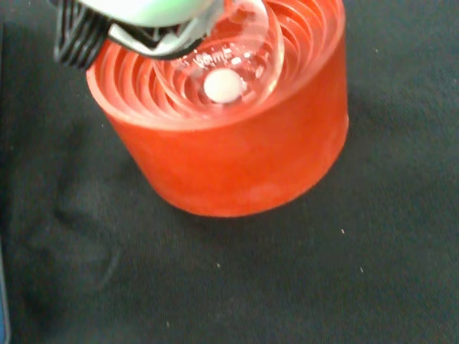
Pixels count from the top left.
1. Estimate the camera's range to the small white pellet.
15.0 centimetres
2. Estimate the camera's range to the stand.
14.1 centimetres
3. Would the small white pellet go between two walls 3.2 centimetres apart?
yes
